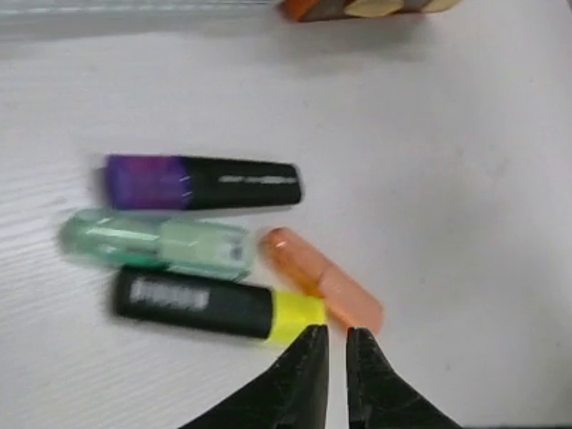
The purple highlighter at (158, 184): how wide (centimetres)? Approximately 2.5 cm.
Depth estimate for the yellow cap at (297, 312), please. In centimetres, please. Approximately 28.4 cm.
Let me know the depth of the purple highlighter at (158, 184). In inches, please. Approximately 9.9 in.
